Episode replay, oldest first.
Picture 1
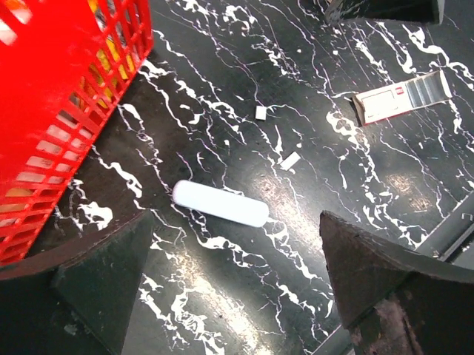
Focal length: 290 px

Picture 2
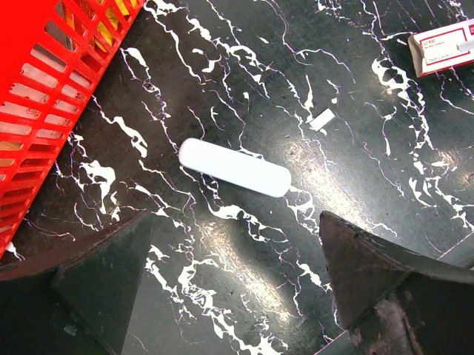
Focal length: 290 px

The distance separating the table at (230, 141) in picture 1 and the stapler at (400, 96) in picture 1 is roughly 22.7 cm.
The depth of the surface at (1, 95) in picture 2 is 18.8 cm.
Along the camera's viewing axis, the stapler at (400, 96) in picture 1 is 36.8 cm out.
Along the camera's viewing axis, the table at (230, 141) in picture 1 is 35.7 cm out.
